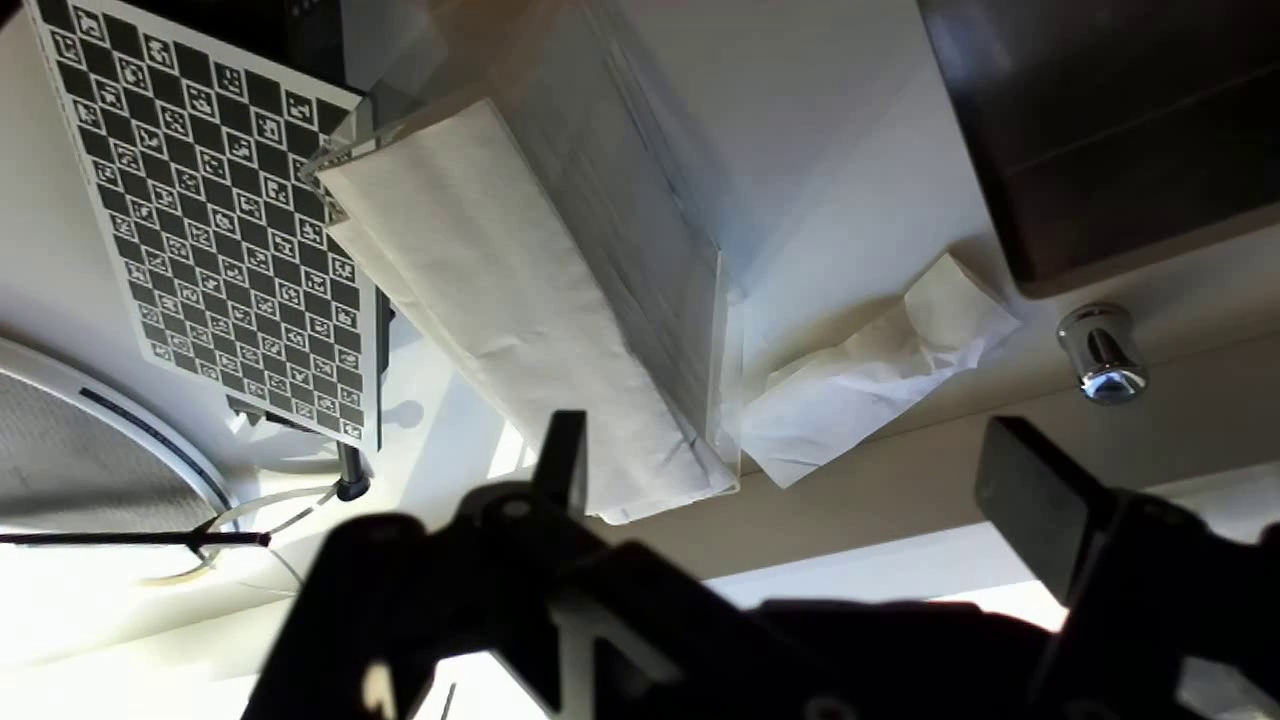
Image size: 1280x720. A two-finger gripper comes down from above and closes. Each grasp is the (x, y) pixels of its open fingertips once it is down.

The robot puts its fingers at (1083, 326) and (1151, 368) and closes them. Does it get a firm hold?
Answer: Yes

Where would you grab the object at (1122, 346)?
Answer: [[1047, 385], [1164, 322]]

